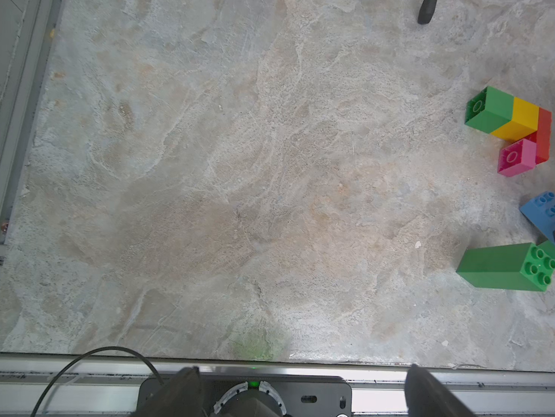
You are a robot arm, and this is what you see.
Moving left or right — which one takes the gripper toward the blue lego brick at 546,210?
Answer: right
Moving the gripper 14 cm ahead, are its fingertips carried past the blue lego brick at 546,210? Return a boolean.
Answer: false
